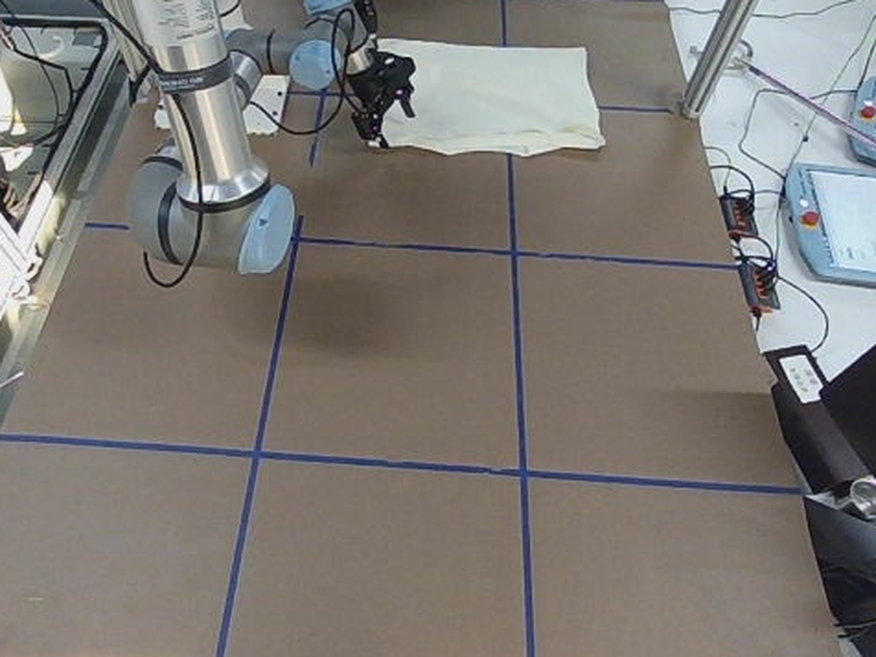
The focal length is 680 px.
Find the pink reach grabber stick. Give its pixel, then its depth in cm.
(744, 61), 168.5 cm
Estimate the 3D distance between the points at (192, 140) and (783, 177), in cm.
127.6
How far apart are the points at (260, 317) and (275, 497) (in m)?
0.307
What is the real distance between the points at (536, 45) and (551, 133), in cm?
30.0
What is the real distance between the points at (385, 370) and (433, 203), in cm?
36.6
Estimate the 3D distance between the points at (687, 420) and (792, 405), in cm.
19.9
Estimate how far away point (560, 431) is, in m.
1.042
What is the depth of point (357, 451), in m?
1.024
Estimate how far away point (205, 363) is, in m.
1.103
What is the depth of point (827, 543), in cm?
100.0
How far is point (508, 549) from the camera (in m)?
0.944
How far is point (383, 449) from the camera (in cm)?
102.4
